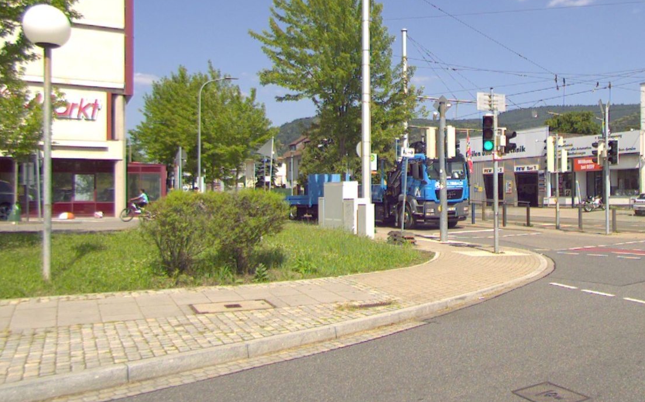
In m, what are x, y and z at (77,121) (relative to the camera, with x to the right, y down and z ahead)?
(-14.28, -4.53, 36.10)

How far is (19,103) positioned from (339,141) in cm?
1192

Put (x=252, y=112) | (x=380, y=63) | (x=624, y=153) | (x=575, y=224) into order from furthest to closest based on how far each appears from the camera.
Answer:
(x=624, y=153) → (x=252, y=112) → (x=380, y=63) → (x=575, y=224)

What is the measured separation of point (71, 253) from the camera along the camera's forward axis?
31.9 feet

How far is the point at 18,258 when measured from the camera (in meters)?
9.15

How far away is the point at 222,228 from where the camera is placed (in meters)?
8.76

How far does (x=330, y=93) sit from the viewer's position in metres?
22.9

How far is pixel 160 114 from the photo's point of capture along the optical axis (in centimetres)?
4954

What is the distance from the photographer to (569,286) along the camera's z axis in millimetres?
8313

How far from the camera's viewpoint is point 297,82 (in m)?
24.3

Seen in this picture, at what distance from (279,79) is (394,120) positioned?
4.87 meters

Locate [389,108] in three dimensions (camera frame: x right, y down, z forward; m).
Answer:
(2.85, -3.75, 23.99)

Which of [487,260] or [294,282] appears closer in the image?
[294,282]

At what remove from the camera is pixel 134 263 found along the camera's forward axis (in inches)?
340

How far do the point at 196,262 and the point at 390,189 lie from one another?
1626 cm

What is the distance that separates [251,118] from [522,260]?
28459mm

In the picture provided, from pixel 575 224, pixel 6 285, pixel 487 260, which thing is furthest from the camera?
pixel 575 224

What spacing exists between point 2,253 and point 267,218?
158 inches

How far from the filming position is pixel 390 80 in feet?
77.3

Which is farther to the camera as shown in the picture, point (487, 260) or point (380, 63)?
point (380, 63)

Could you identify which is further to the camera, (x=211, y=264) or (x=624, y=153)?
(x=624, y=153)

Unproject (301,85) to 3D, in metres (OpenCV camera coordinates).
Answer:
(-0.83, -4.64, 24.21)

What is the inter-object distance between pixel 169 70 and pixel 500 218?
38861 millimetres
